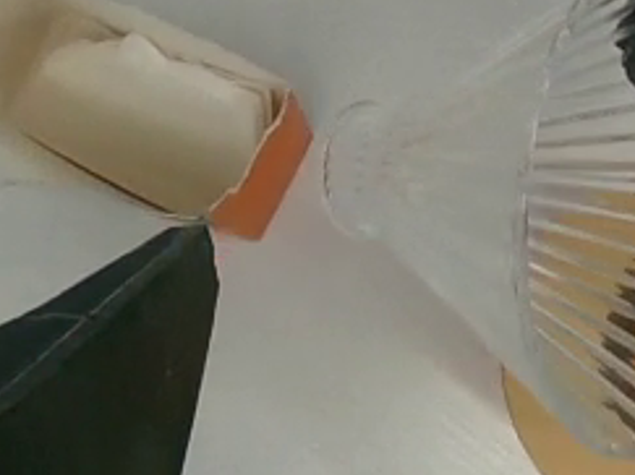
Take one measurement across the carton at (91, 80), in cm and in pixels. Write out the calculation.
Real span ≈ 6.6 cm
Edge pixels: (48, 181), (124, 6)
Apparent span = sqrt((124 - 48)^2 + (181 - 6)^2) = 191 px
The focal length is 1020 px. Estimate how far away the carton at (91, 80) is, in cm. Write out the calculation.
Depth = focal length * real span / apparent span = 1020 * 6.6 / 191 = 35.2 cm
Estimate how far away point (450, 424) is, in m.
0.457
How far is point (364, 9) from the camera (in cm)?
48.4
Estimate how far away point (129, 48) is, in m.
0.368
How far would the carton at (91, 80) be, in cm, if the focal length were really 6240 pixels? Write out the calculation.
Depth = focal length * real span / apparent span = 6240 * 6.6 / 191 = 215.6 cm
